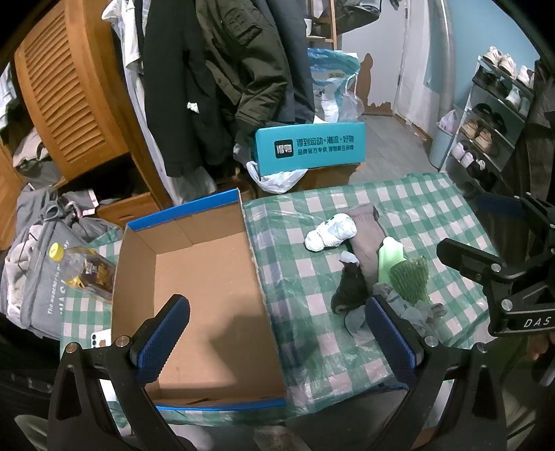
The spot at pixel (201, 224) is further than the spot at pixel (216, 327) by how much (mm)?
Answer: Approximately 54mm
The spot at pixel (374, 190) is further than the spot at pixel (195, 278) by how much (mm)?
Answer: Approximately 92mm
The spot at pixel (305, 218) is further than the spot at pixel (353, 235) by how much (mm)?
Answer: Approximately 72mm
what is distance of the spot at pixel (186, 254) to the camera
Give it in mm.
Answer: Approximately 403mm
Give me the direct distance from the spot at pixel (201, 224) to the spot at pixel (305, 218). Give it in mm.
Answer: Approximately 207mm
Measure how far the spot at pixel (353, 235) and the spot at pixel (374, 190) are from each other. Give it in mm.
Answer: Approximately 176mm
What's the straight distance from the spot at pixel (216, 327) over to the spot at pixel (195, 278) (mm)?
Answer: Approximately 103mm
